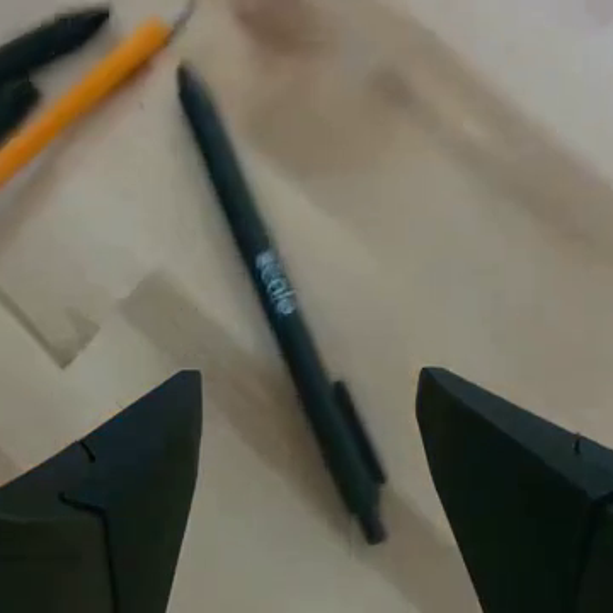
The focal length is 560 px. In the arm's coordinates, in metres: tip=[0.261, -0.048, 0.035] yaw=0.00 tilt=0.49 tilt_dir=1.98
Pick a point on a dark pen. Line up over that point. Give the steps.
Dark pen: at (346, 445)
Going straight down, the gripper lands at: (343, 386)
Offset right in the picture ≈ 0.001 m
Offset up in the picture ≈ -0.016 m
Picture right, in the arm's axes = (cos(yaw), sin(yaw)) = (cos(0.00), sin(0.00)) = (1.000, 0.000)
Picture up, in the arm's axes = (-sin(yaw), cos(yaw)) = (0.000, 1.000)
Move = offset right * picture right + offset up * picture up = 0.001 * (1.000, 0.000) + (-0.016) * (0.000, 1.000) = (0.001, -0.016) m
Target = tip + move = (0.261, -0.048) + (0.001, -0.016) = (0.262, -0.064) m
Distance to move = sqrt(0.001^2 + (-0.016)^2) = 0.016 m
Already lined up (within 0.02 m)? 0.016 < 0.02, so yes
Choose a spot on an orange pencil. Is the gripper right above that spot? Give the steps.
Orange pencil: at (148, 40)
Going straight down, the gripper lands at: (343, 386)
Offset right in the picture ≈ -0.057 m
Offset up in the picture ≈ 0.104 m
Picture right, in the arm's axes = (cos(yaw), sin(yaw)) = (cos(0.00), sin(0.00)) = (1.000, 0.000)
Picture up, in the arm's axes = (-sin(yaw), cos(yaw)) = (0.000, 1.000)
Move = offset right * picture right + offset up * picture up = -0.057 * (1.000, 0.000) + 0.104 * (0.000, 1.000) = (-0.057, 0.104) m
Target = tip + move = (0.261, -0.048) + (-0.057, 0.104) = (0.204, 0.056) m
Distance to move = sqrt((-0.057)^2 + 0.104^2) = 0.119 m
Lined up (within 0.02 m)? 0.119 >= 0.02, so no
